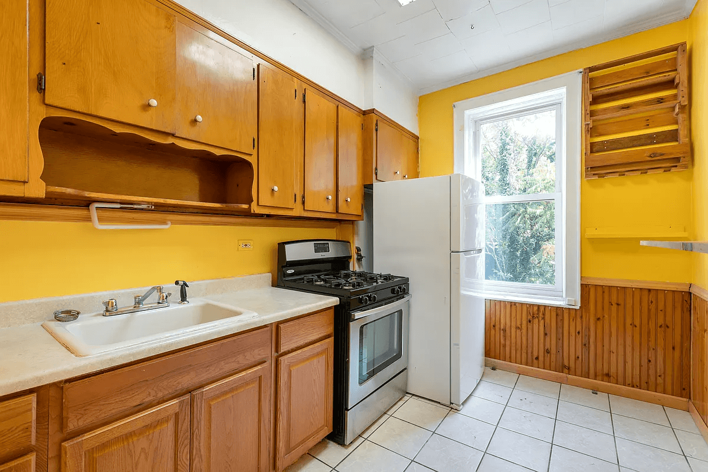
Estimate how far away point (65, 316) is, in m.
1.37
